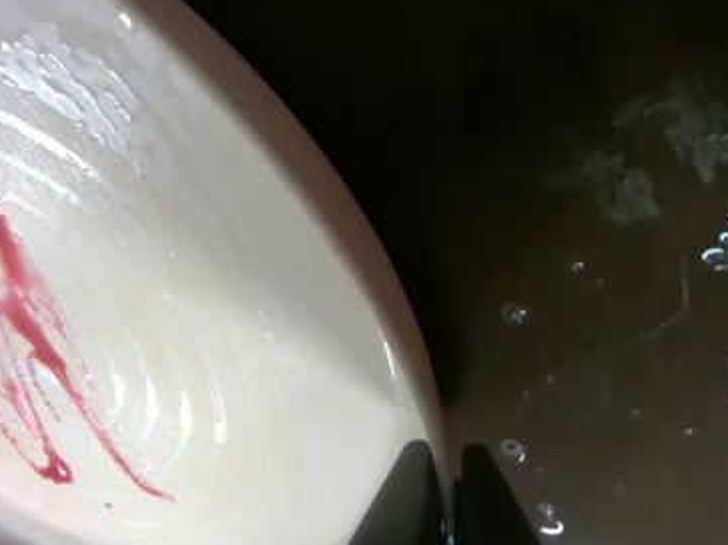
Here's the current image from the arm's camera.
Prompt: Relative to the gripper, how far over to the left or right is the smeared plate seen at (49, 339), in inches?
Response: Left by 2.8 in.

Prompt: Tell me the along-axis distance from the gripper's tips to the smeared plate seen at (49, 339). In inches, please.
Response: 1.0 in.

